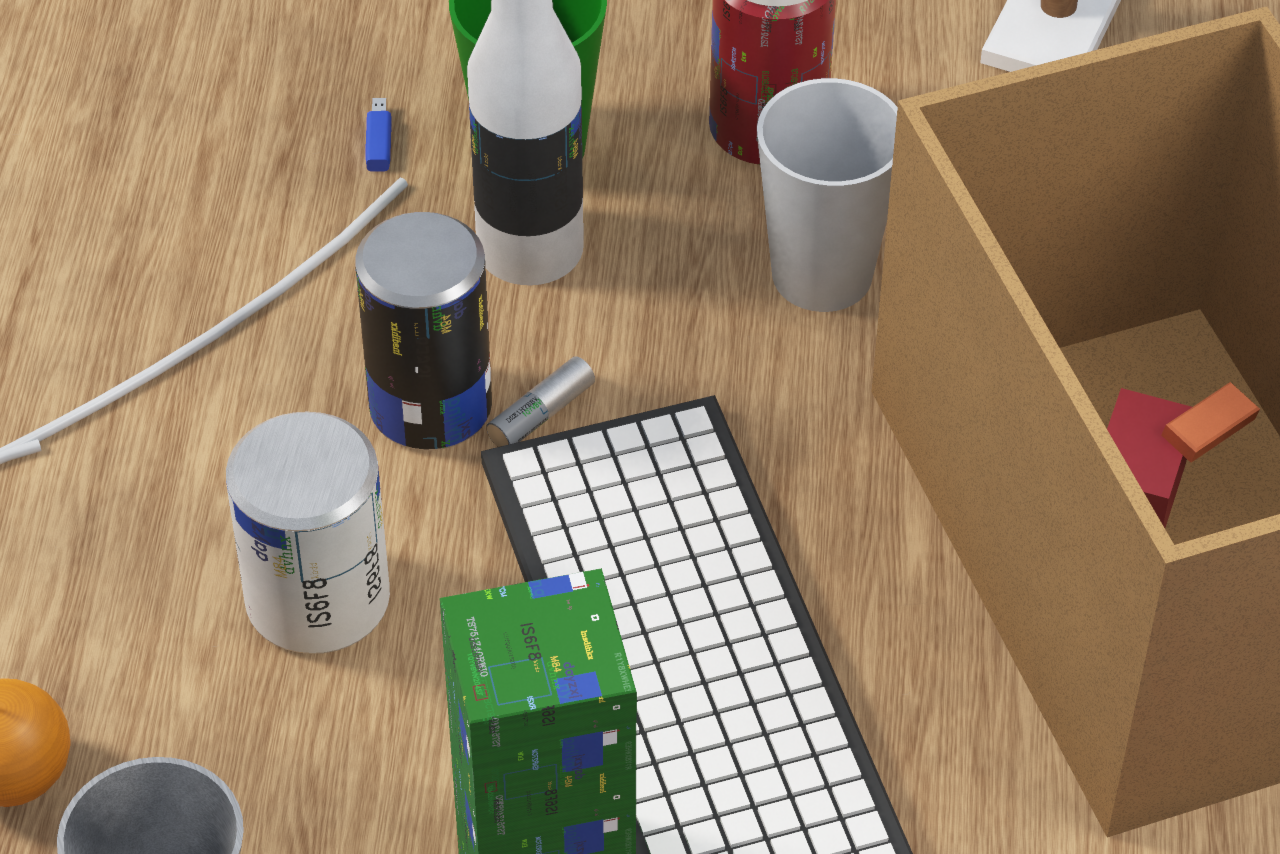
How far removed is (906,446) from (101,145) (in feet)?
1.661

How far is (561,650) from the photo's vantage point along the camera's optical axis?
53.98 inches

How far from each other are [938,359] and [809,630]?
0.495 feet

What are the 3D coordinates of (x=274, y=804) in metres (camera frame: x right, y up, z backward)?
(-0.178, -0.184, -1.569)

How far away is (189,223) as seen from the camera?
181.6cm

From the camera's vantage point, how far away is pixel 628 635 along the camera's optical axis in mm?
1616

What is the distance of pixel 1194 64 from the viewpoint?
1614 mm

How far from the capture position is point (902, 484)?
5.569 feet

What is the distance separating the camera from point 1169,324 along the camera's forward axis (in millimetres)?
1766

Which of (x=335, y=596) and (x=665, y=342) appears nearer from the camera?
(x=335, y=596)

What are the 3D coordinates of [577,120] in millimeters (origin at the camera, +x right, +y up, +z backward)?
(-33, 163, -1714)

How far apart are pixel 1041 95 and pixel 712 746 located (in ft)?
1.180

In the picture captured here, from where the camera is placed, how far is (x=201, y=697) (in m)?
1.609

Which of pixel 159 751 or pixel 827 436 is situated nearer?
pixel 159 751

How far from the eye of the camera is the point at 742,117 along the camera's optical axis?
71.42 inches

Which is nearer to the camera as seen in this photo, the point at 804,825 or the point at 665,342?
the point at 804,825

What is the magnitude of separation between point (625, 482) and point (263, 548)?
21.3cm
